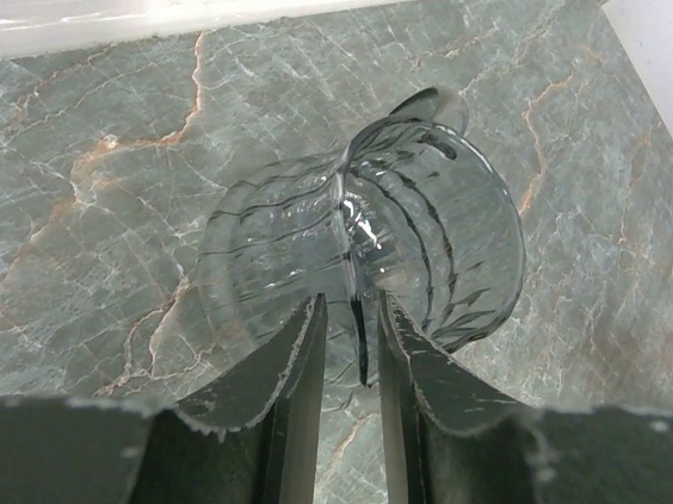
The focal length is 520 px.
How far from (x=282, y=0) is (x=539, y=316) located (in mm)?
239

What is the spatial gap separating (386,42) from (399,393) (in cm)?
27.8

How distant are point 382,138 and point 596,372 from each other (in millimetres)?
241

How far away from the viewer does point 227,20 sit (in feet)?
0.85

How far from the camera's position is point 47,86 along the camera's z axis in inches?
8.21

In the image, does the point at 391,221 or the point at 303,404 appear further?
the point at 391,221

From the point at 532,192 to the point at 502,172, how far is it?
0.03 meters

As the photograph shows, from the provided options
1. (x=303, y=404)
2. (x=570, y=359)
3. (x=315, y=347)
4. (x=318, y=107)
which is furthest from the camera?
(x=570, y=359)

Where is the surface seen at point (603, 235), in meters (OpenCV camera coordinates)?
(0.200, -0.013, 0.377)

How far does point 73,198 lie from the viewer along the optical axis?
0.20 m

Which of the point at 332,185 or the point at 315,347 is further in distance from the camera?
the point at 332,185

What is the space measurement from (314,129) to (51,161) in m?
0.12

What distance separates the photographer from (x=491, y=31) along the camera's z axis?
0.38m

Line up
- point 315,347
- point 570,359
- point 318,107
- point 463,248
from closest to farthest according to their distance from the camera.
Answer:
point 315,347
point 463,248
point 318,107
point 570,359

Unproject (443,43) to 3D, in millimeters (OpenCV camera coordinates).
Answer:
(73, -142, 344)

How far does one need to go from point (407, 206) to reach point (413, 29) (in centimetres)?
19.0

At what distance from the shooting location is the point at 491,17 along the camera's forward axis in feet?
1.25

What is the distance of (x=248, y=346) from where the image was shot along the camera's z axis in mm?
221

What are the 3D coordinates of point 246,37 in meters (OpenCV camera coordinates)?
(-0.046, -0.111, 0.264)

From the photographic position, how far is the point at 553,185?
0.36 metres

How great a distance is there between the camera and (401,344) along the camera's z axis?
0.339 feet

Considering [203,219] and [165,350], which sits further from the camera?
[203,219]

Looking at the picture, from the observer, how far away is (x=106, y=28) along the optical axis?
0.23m
